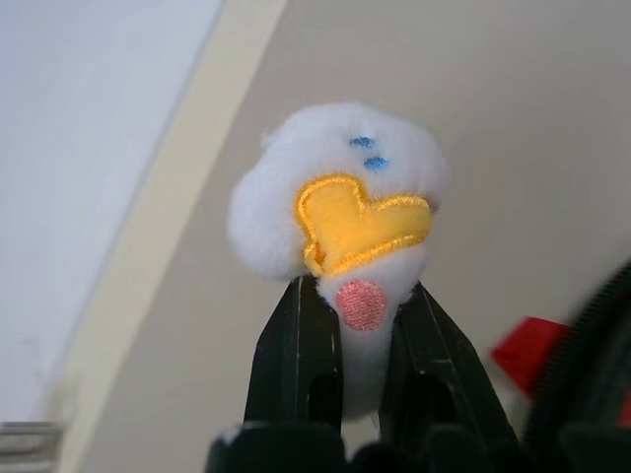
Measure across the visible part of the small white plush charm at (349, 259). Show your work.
Physical span ≈ 4.2 cm
Opposite edges: (229, 221), (417, 281)
Span in pixels = sqrt((417 - 229)^2 + (281 - 221)^2) = 197 px
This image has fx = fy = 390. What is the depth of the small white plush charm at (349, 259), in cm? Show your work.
Depth = focal length * physical span / span in pixels = 390 * 4.2 / 197 = 8.3 cm
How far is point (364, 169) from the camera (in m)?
0.08
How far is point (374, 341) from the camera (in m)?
0.07
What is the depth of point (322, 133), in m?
0.09
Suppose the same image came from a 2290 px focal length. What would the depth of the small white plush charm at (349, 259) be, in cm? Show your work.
Depth = focal length * physical span / span in pixels = 2290 * 4.2 / 197 = 48.8 cm
